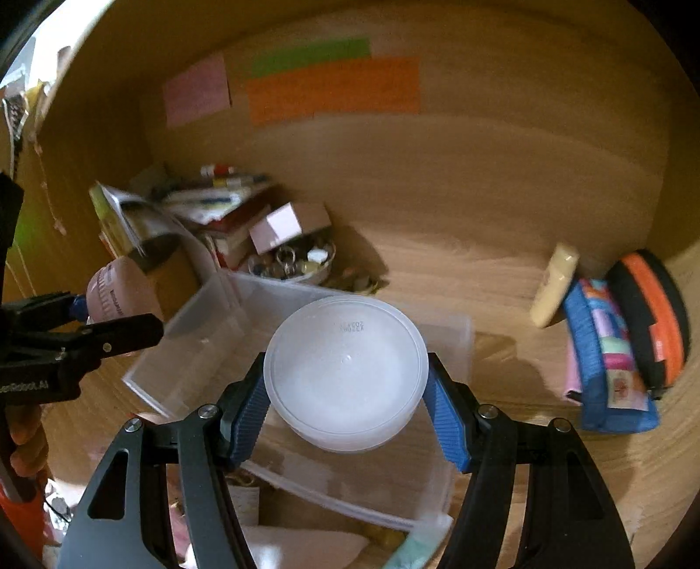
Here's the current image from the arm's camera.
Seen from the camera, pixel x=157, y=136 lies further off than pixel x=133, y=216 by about 4.6 cm.
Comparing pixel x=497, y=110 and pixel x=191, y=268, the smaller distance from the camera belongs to pixel x=497, y=110.
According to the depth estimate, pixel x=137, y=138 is 31.6 cm from the camera.
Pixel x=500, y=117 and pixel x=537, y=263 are 17.6 cm apart.
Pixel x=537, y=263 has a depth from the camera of 26.8 cm.
